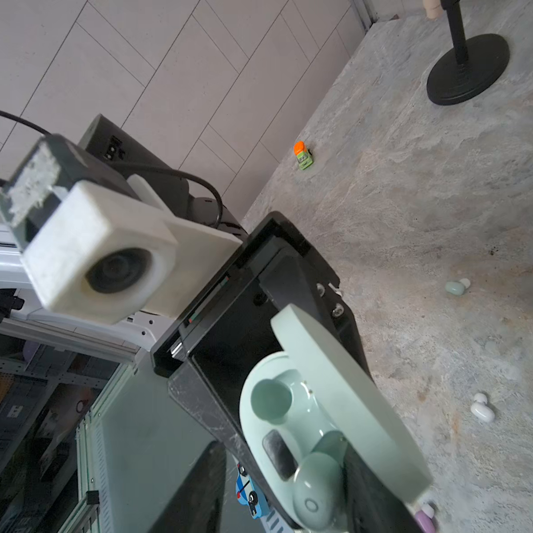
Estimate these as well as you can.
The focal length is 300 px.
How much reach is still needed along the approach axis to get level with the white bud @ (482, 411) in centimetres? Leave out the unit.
15.9

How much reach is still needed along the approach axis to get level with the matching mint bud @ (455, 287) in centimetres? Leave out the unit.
26.9

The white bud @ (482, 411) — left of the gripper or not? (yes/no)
No.

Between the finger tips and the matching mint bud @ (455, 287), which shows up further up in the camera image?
The matching mint bud @ (455, 287).

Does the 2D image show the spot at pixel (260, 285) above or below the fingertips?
Above.

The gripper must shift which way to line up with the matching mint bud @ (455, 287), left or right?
right

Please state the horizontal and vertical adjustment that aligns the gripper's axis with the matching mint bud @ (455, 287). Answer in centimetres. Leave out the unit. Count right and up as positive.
(22.4, -7.9)

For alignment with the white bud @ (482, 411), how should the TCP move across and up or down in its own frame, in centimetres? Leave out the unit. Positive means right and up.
(21.5, -15.9)

